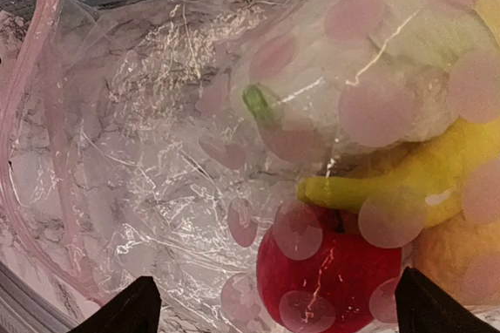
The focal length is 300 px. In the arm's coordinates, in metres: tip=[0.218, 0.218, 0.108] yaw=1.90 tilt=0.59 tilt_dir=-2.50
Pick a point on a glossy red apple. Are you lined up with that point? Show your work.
Glossy red apple: pixel (316, 288)
Going straight down, the gripper lands at: (289, 270)
Offset right in the image: about 0.012 m
Offset up in the image: about -0.006 m
Image right, in the arm's axes = (cos(yaw), sin(yaw)) = (cos(1.90), sin(1.90)) = (-0.323, 0.946)
Image up, in the arm's axes = (-sin(yaw), cos(yaw)) = (-0.946, -0.323)
Move = offset right * image right + offset up * image up = 0.012 * (-0.323, 0.946) + (-0.006) * (-0.946, -0.323) = (0.002, 0.013) m
New position = tip + move = (0.218, 0.218) + (0.002, 0.013) = (0.220, 0.231) m
Distance to move = sqrt(0.002^2 + 0.013^2) = 0.013 m
Lined up (within 0.02 m)? 0.013 < 0.02, so yes
